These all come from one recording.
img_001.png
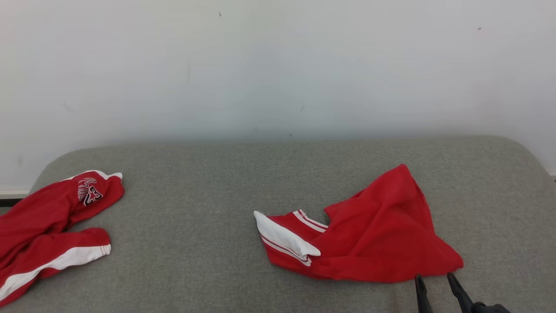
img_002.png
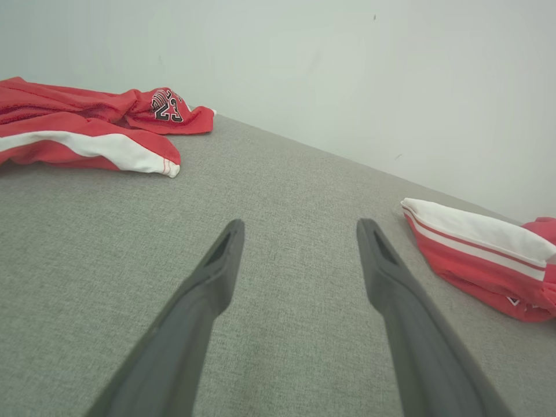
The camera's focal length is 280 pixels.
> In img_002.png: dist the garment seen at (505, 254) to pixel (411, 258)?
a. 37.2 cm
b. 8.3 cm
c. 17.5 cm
b
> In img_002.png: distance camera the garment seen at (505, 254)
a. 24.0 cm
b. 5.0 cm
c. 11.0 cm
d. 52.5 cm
a
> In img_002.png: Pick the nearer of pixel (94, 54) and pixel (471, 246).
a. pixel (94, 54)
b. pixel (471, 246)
b
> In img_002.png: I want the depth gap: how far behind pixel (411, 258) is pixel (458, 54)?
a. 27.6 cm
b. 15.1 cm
a
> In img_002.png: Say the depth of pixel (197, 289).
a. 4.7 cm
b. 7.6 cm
b
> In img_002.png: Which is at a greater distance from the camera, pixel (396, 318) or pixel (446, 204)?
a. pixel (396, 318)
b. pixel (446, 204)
b
